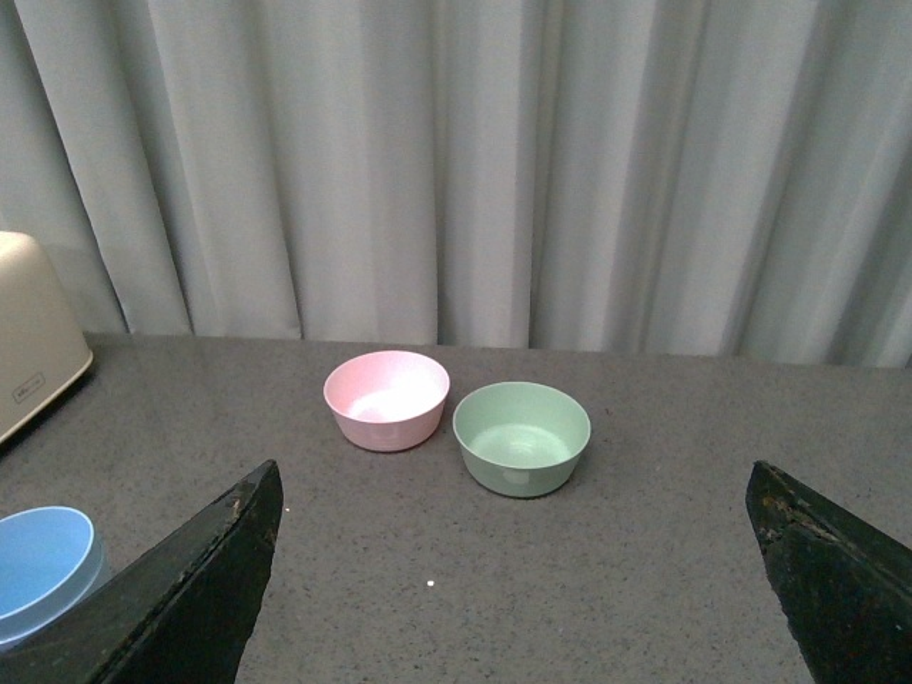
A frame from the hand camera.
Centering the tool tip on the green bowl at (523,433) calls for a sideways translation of 2.1 in to the right.
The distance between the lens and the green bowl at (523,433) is 21.4 in.
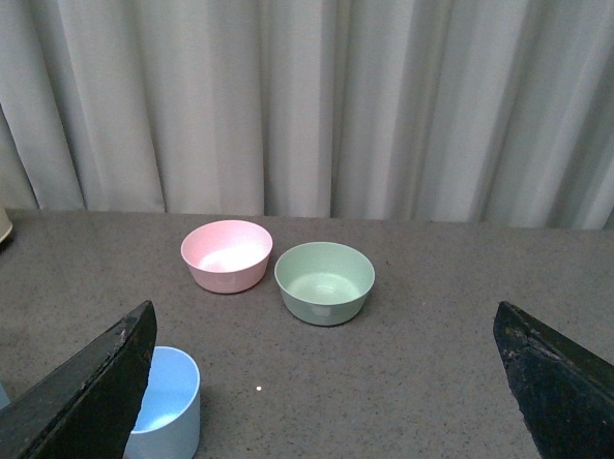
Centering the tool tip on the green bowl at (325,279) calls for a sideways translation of 1.8 in to the right.
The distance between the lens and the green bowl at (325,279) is 21.4 in.
